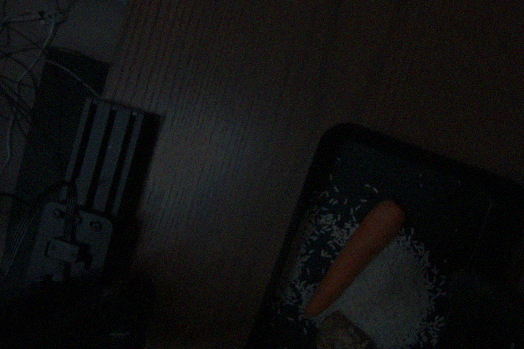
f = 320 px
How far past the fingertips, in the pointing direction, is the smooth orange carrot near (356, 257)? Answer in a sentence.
The remaining forward travel before the fingers are even with the smooth orange carrot near (356, 257) is 6.0 inches.
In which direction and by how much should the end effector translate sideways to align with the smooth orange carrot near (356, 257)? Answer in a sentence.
To be in line with the smooth orange carrot near (356, 257), the fingertips should slide 2.0 inches to the right.
